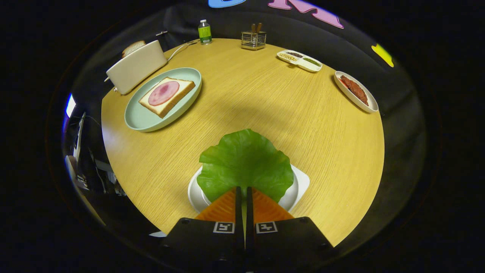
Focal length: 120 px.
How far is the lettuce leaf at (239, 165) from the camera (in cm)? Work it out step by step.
Physical span: about 10.8 cm
Edge pixels: (202, 165), (290, 165)
Span in the image = 290 - 202 = 88 px
Depth = focal length * physical span / span in the image = 120 * 10.8 / 88 = 14.7 cm
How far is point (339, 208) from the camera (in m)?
0.133
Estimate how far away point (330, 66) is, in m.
0.357
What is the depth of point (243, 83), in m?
0.263
